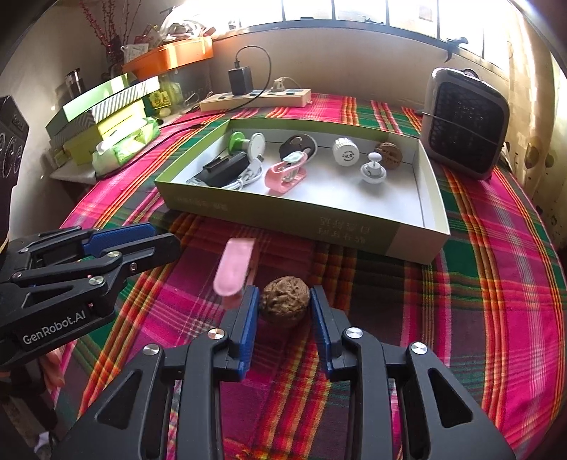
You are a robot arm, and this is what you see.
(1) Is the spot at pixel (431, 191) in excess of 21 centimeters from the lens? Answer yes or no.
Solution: no
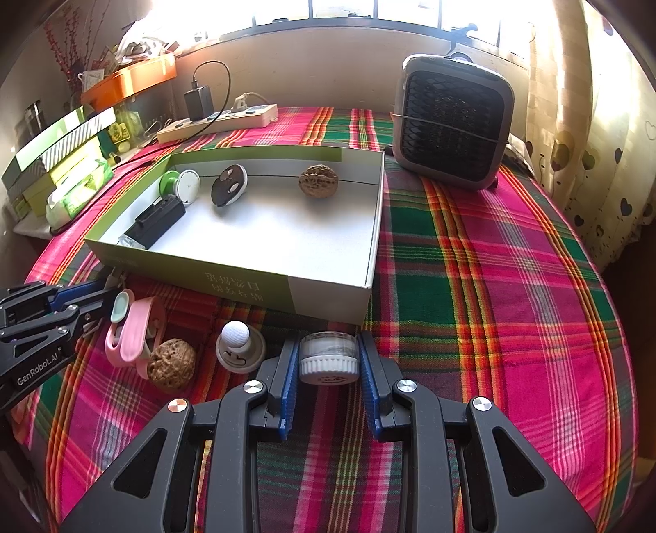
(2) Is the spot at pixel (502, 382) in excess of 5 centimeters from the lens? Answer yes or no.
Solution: yes
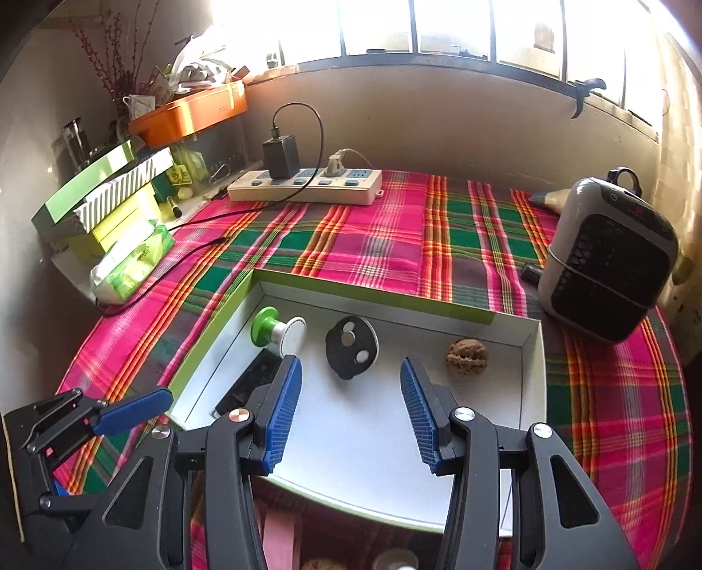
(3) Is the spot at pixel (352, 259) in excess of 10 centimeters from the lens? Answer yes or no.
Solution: yes
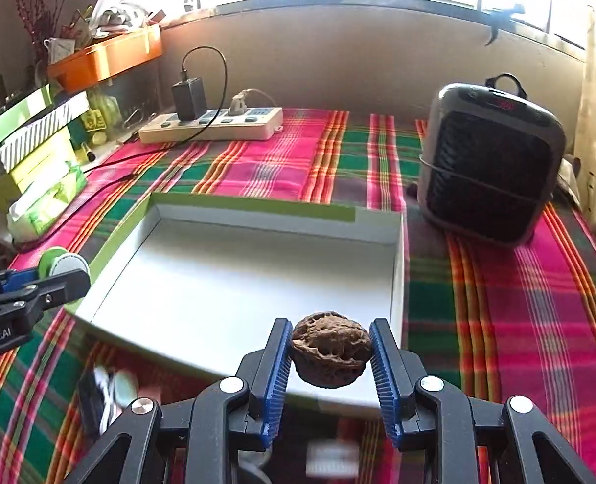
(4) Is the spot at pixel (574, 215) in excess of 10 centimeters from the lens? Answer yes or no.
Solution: yes
